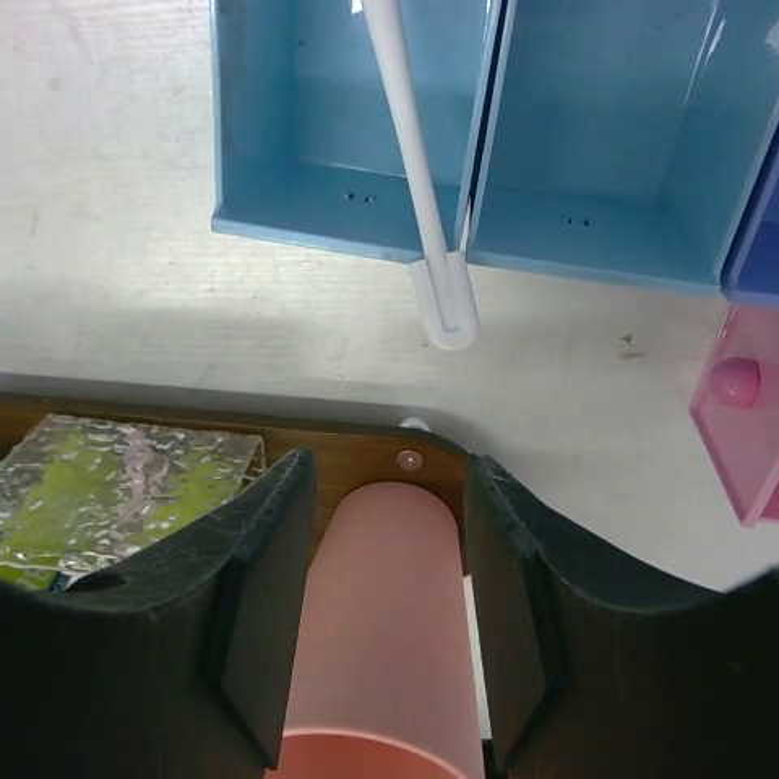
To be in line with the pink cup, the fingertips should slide 2 mm to the left.
